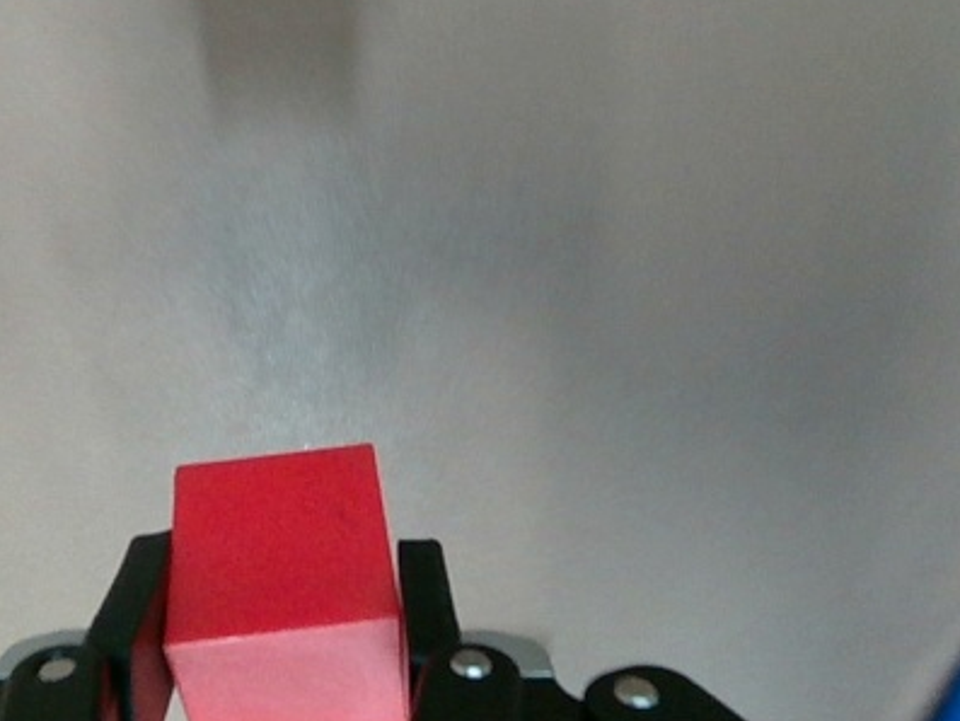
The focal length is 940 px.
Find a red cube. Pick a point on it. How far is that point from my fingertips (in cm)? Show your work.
Where the fingertips would meet: at (287, 584), depth ~ 16.4 cm
Red cube: at (281, 596), depth ~ 13.9 cm
Ahead = object depth - fingertip depth = 13.9 - 16.4 = -2.5 cm
Right of the fingertips ~ 0.1 cm
Down from the fingertips ~ -0.7 cm
Total distance = sqrt(ahead**2 + right**2 + down**2) = sqrt((-2.5)**2 + 0.1**2 + (-0.7)**2) = 2.6 cm
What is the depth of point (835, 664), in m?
0.371
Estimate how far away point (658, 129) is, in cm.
24.0
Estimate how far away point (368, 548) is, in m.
0.145
